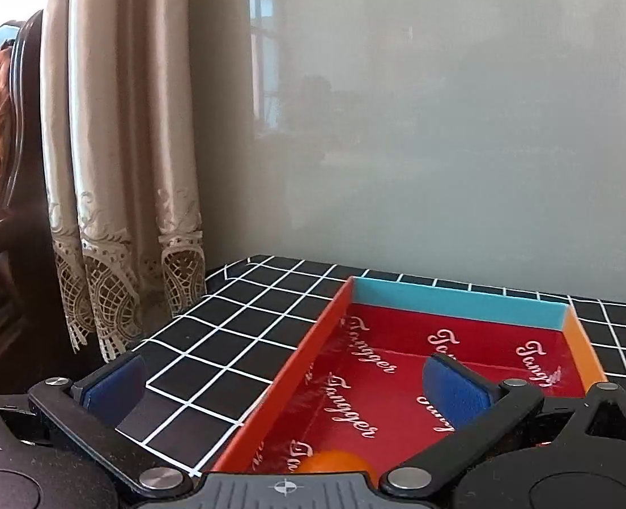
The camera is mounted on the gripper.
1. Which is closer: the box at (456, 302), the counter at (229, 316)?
The box
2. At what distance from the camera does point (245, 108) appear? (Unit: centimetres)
About 52.5 centimetres
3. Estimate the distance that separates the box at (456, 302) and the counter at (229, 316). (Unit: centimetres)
About 19.4 centimetres
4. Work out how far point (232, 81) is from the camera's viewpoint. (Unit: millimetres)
About 520 millimetres
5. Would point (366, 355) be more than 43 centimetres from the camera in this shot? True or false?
False
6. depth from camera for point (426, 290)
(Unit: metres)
About 0.295 metres
